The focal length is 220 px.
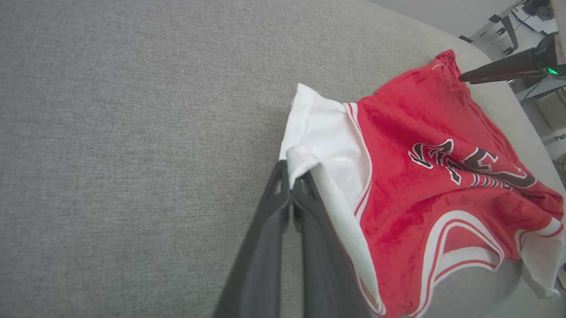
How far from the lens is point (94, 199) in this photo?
0.432 feet

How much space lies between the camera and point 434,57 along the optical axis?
1.176ft

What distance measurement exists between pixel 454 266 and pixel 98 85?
0.357 meters

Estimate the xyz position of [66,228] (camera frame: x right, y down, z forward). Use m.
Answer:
(-0.125, 0.040, 0.123)

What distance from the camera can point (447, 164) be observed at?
25.3cm

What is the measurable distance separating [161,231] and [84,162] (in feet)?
0.211

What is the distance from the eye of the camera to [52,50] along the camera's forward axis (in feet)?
0.482

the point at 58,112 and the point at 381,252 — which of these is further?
the point at 381,252

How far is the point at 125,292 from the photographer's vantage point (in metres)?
0.127

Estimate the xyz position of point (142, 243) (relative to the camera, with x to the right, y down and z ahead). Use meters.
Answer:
(-0.086, 0.052, 0.135)

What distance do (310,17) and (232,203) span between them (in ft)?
0.801

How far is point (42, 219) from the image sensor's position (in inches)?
4.73

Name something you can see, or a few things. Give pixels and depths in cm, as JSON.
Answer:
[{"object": "garment", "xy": [401, 154], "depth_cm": 23.7}]

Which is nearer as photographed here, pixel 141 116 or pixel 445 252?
pixel 141 116

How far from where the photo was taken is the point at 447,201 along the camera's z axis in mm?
240

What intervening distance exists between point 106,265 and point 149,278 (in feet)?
0.083

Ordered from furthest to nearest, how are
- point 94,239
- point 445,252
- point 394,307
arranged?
1. point 445,252
2. point 394,307
3. point 94,239

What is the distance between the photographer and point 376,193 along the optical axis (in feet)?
0.680
